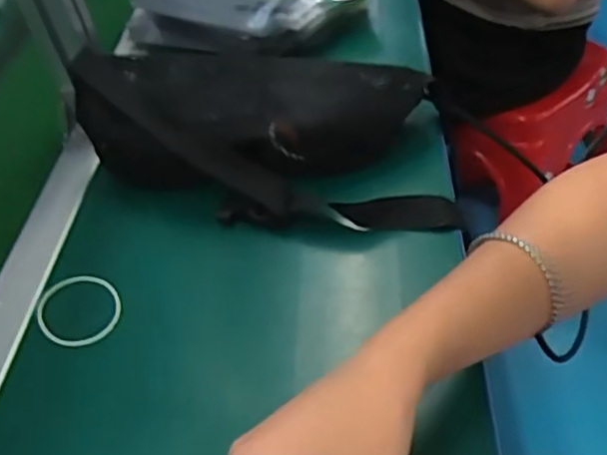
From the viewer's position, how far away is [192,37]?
660 millimetres

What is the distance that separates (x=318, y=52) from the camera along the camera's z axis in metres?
0.66

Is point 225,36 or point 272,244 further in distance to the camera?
point 225,36

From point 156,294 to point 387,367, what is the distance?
0.691 feet

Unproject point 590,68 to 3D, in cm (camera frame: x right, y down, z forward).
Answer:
(46.4, -25.7, 105.1)

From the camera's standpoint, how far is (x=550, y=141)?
100.2 cm

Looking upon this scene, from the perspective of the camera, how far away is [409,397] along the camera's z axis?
0.938ft

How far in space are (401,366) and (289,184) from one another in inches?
8.77

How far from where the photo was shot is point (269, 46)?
0.64m

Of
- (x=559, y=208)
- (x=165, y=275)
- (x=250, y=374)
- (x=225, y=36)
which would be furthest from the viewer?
(x=225, y=36)

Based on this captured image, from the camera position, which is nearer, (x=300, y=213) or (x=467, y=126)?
(x=300, y=213)

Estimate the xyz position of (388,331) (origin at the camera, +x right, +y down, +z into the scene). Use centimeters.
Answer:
(4.0, 4.8, 30.6)

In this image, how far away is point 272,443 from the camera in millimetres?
271

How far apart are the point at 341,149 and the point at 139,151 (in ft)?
0.50

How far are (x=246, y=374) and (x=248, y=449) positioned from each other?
124 millimetres

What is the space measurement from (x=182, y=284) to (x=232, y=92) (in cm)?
15.7

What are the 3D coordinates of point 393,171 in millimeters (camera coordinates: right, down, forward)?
(72, -45, 528)

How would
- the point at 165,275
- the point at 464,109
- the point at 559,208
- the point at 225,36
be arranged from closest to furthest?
the point at 559,208 → the point at 165,275 → the point at 225,36 → the point at 464,109

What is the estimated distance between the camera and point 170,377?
404 mm

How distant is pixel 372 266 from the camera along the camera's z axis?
0.44m

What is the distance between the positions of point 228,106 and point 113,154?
98 millimetres

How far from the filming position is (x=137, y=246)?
490 millimetres
